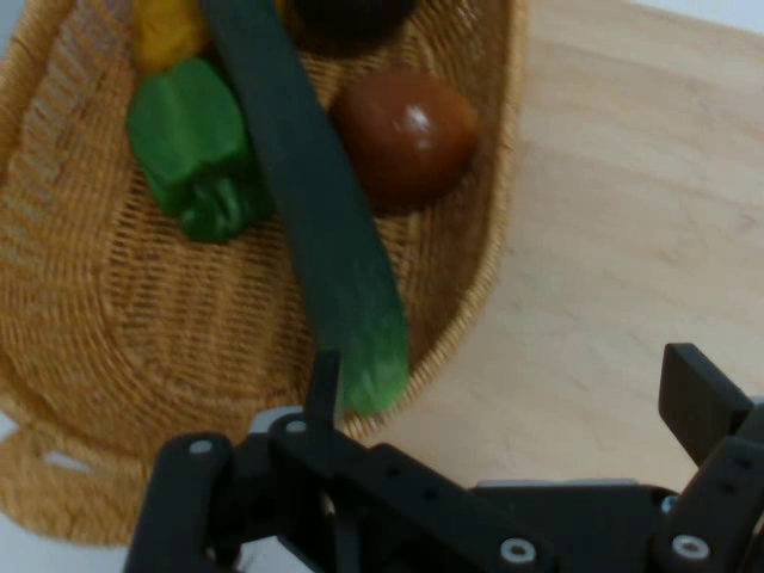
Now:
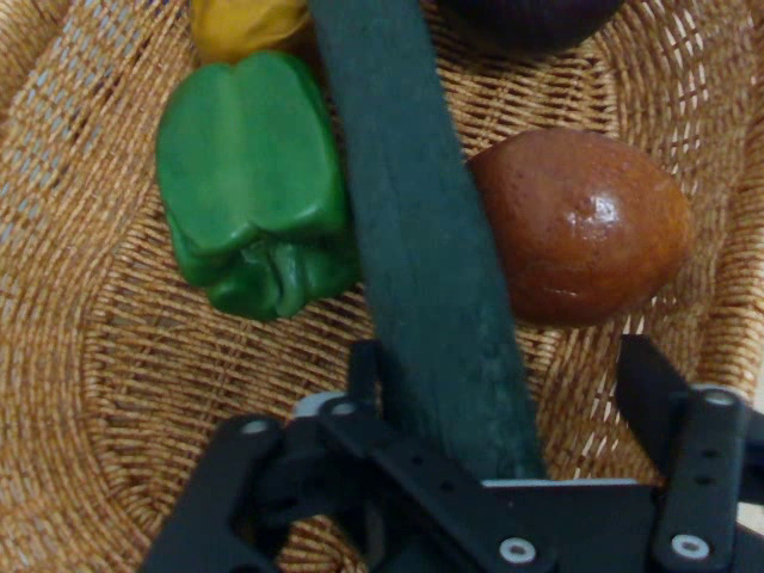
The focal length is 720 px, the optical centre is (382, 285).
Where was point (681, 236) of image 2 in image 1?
[466, 121]
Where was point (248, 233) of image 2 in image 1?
[196, 167]
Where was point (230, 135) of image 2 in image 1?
[175, 111]
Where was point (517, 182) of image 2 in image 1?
[360, 104]
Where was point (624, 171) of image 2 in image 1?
[423, 86]
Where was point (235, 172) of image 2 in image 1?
[182, 132]
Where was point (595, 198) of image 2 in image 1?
[407, 105]
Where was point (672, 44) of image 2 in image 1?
[463, 16]
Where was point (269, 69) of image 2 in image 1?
[192, 68]
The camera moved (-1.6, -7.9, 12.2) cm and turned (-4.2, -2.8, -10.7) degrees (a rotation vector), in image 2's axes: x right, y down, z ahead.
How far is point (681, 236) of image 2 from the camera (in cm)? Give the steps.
Same point in image 1: (466, 121)
Lens distortion: small
Without the rotation = (466, 121) rotated by (4.2, 2.8, 10.7) degrees = (539, 86)
Shift in y = 86 - 236 = -150 px
Pixels from centre = 86 - 285 = -199 px
Depth = (focal length * move down - pixels from centre * move ahead) / shift = (720 * (-7.9) - (-199) * 12.2) / (-150) = (-5688 - (-2427.8)) / (-150) = -3260.2 / (-150) = 21.7 cm
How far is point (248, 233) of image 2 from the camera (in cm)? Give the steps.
Same point in image 1: (196, 167)
Lens distortion: small
Without the rotation = (196, 167) rotated by (4.2, 2.8, 10.7) degrees = (260, 84)
Shift in y = 84 - 233 = -149 px
Pixels from centre = 84 - 285 = -201 px
Depth = (focal length * move down - pixels from centre * move ahead) / shift = (720 * (-7.9) - (-201) * 12.2) / (-149) = (-5688 - (-2452.2)) / (-149) = -3235.8 / (-149) = 21.7 cm
